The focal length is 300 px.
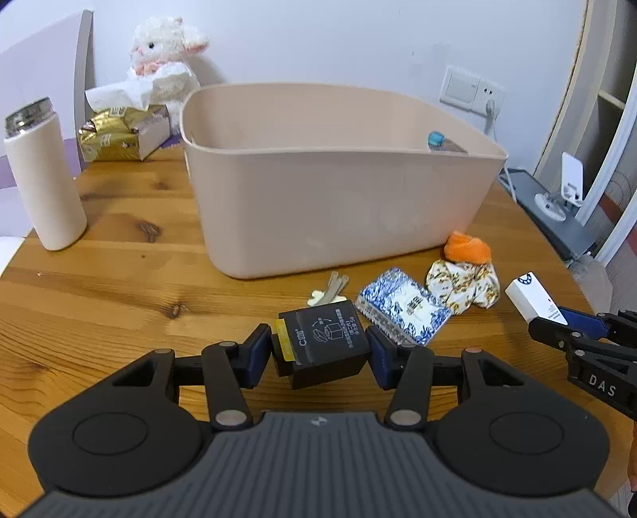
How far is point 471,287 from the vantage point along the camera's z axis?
23.4cm

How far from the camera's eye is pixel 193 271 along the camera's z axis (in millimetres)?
230

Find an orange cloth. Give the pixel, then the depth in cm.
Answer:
(466,247), 25.6 cm

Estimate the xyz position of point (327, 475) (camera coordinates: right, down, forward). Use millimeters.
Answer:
(1, 38, 43)

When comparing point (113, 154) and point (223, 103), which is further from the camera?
point (113, 154)

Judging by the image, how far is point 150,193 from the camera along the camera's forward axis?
0.990ft

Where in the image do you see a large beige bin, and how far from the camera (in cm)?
(339,179), 17.5 cm

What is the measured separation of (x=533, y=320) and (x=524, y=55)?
2.192ft

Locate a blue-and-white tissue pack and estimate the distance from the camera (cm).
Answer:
[402,305], 20.7 cm

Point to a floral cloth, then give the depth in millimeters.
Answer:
(464,281), 239 millimeters

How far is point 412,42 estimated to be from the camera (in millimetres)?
455

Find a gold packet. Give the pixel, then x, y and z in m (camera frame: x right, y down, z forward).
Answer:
[116,134], at (-0.295, -0.181, 0.326)

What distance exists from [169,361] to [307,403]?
0.110 metres

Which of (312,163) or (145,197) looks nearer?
(312,163)

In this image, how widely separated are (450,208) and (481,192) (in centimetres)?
4.0

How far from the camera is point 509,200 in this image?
16.92 inches

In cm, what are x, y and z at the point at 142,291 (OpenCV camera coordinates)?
(-14.3, 2.5, 20.7)

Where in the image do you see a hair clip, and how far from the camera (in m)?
[333, 289], 0.227 m

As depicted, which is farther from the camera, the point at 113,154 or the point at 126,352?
the point at 113,154

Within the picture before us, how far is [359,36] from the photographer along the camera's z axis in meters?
0.447

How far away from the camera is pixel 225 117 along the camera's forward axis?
0.289 metres

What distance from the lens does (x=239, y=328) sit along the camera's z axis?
0.658 ft

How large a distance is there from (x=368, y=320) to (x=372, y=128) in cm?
26.3
